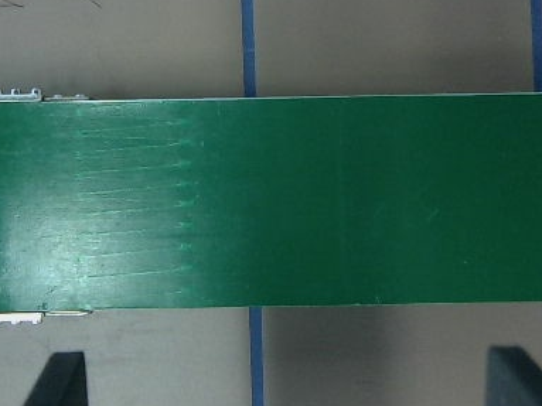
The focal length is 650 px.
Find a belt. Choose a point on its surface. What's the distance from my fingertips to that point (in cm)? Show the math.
Where the fingertips would meet: pixel (280, 364), depth ≈ 16.0 cm
Belt: pixel (198, 204), depth ≈ 46.9 cm
Ahead = object depth - fingertip depth = 46.9 - 16.0 = 30.9 cm
Right of the fingertips ≈ -3.6 cm
Down from the fingertips ≈ -0.2 cm
Straight-line distance = √(ahead² + right² + down²) = √(30.9² + (-3.6)² + (-0.2)²) = 31.1 cm
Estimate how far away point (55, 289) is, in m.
0.465
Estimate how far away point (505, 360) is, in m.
0.136
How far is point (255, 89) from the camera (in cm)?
54.2
